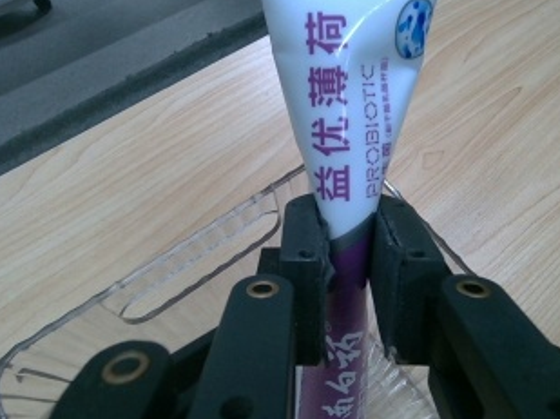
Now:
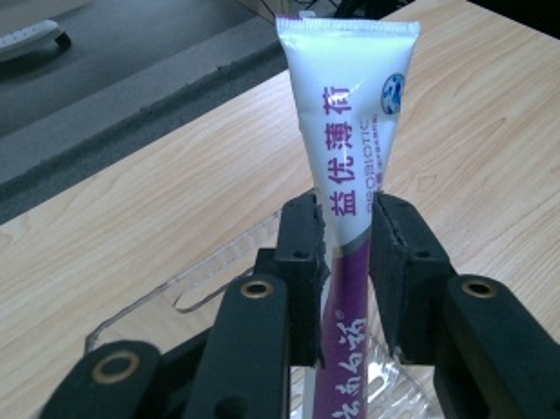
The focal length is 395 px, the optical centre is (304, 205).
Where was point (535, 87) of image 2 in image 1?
[555, 54]
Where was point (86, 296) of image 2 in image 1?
[44, 285]
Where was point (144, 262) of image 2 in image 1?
[112, 246]
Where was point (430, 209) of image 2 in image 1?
[436, 189]
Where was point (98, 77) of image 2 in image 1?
[81, 42]
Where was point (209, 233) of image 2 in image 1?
[186, 213]
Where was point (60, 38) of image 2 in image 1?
[39, 0]
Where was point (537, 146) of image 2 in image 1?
[556, 119]
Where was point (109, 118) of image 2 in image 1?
[93, 87]
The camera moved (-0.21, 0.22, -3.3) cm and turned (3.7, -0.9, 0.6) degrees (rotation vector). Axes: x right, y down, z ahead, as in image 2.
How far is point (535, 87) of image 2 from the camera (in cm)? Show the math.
Same point in image 1: (555, 54)
Lens distortion: small
Without the rotation = (555, 54) rotated by (-3.7, 0.9, -0.6) degrees = (557, 79)
Parallax in x = 557 − 535 = 22 px
Pixels from centre = 557 − 304 = 253 px
Depth = (focal length × move right − pixels from centre × move ahead) ÷ parallax = (395 × (-0.21) − 253 × (-3.3)) ÷ 22 = (-82.95 − (-834.9)) ÷ 22 = 751.95 ÷ 22 = 34.2 cm
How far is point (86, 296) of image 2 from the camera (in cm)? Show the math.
Same point in image 1: (44, 285)
Lens distortion: small
Without the rotation = (44, 285) rotated by (-3.7, 0.9, -0.6) degrees = (50, 314)
Parallax in x = 50 − 86 = -36 px
Pixels from centre = 50 − 304 = -254 px
Depth = (focal length × move right − pixels from centre × move ahead) ÷ parallax = (395 × (-0.21) − (-254) × (-3.3)) ÷ (-36) = (-82.95 − 838.2) ÷ (-36) = -921.15 ÷ (-36) = 25.6 cm
